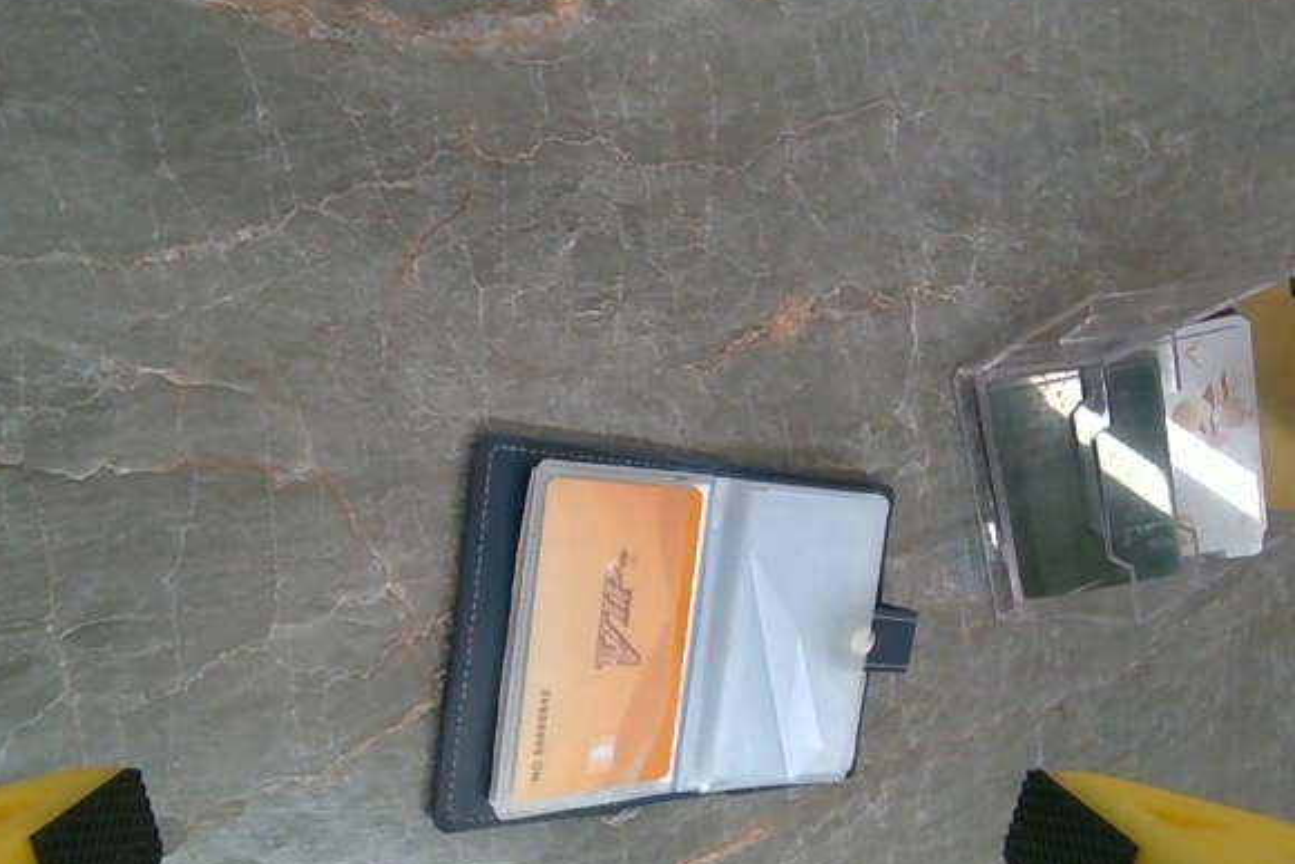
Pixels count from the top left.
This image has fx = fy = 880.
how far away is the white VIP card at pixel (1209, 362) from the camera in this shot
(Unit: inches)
I'd say 12.3 in.
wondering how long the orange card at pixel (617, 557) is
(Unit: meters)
It's about 0.087 m long.
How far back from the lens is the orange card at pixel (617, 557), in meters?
Looks like 0.239 m.
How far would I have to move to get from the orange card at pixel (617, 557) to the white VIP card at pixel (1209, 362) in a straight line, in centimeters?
23.8 cm or so.
